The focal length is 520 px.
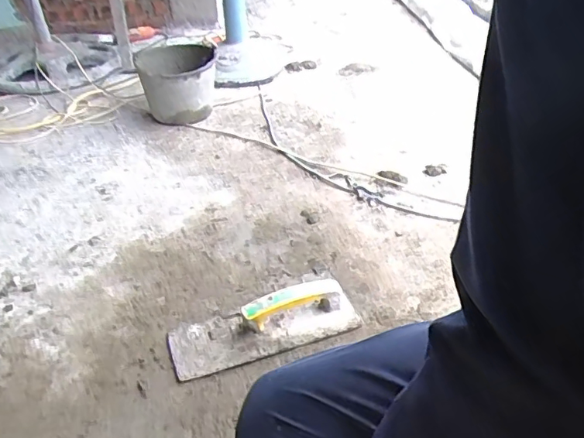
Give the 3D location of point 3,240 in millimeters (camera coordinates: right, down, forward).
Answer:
(-609, 45, 1089)

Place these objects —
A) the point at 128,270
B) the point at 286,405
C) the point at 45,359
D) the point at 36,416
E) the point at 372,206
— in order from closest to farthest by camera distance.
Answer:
the point at 286,405 < the point at 36,416 < the point at 45,359 < the point at 128,270 < the point at 372,206

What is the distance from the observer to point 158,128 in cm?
156.4

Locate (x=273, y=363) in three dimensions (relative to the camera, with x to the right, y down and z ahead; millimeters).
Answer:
(-28, 216, 771)

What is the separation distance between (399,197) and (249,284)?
1.317ft

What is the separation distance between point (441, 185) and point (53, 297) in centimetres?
83.3

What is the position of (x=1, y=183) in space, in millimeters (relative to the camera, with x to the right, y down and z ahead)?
(-739, -90, 1314)

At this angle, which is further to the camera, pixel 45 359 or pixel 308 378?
pixel 45 359

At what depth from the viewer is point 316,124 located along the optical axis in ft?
4.755

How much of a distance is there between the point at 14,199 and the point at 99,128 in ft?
1.424

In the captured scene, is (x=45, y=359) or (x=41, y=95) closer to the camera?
(x=45, y=359)

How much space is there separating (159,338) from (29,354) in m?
0.203

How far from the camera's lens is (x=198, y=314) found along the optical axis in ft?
2.849

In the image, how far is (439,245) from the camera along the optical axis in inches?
38.30

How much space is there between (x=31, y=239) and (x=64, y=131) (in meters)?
0.577

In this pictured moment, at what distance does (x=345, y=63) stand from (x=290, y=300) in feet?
4.154

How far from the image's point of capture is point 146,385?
2.477ft

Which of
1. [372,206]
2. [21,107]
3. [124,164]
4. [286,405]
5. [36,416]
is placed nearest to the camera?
[286,405]

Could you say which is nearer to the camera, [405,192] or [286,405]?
[286,405]

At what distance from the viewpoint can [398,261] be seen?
95.5 centimetres

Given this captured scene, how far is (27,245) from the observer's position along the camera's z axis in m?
1.072

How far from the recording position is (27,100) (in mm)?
1853

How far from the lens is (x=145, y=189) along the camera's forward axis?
121.6cm
